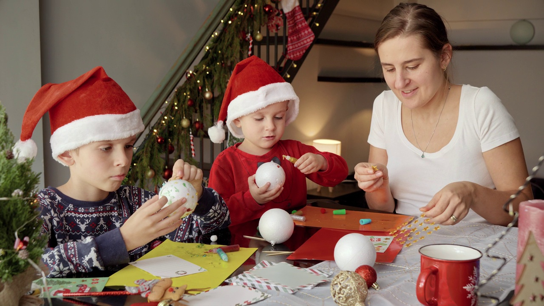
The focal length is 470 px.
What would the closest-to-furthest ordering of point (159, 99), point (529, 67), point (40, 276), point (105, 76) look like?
point (40, 276) < point (105, 76) < point (159, 99) < point (529, 67)

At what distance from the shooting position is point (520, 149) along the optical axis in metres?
1.65

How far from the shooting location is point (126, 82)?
3.83m

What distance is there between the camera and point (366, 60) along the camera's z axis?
17.1 feet

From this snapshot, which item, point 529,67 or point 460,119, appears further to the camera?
point 529,67

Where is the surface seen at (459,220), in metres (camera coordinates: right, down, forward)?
(0.52, 0.19, 1.29)

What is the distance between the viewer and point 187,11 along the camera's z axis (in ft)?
13.6

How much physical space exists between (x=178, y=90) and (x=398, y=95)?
1.81 meters

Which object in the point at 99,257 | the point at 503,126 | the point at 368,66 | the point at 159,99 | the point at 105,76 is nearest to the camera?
the point at 99,257

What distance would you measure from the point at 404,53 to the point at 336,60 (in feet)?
10.7

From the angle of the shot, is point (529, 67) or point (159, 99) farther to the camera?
point (529, 67)

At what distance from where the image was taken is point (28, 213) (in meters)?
0.74

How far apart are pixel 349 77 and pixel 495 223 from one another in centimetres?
363

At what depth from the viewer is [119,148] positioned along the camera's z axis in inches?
53.1

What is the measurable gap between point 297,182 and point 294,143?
0.71ft

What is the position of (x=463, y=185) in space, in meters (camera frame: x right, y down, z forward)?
(0.55, 0.09, 1.34)

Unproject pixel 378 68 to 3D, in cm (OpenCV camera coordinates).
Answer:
(46, -37, 201)

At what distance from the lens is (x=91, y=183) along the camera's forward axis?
134 cm

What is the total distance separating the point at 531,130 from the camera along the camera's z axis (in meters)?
4.16

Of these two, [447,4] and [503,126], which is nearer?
[503,126]

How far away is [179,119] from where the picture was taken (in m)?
3.17

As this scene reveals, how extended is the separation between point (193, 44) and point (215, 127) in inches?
49.9

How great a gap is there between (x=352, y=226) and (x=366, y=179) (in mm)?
198
